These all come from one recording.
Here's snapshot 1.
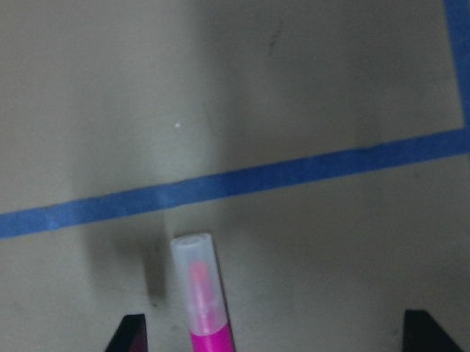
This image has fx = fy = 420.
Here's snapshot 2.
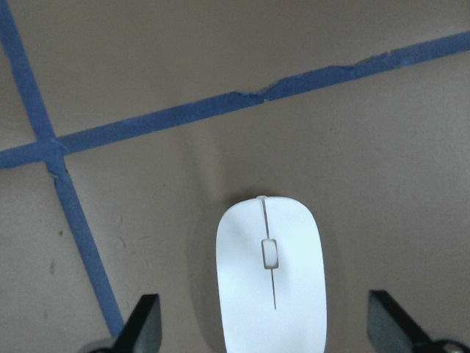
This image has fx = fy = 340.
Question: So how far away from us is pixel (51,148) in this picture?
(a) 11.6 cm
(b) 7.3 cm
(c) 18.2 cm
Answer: (c)

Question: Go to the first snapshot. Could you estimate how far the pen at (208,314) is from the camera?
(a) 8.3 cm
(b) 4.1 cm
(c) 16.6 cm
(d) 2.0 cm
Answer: (c)

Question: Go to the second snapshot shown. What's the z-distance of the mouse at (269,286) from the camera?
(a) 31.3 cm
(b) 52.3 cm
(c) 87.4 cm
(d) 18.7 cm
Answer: (d)

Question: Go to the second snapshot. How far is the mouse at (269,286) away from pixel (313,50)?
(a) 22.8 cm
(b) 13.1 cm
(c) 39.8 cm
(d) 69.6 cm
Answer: (b)

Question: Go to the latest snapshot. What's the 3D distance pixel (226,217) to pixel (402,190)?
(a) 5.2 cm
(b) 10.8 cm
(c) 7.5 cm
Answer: (b)

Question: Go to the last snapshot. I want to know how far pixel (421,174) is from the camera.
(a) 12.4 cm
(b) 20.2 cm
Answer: (b)

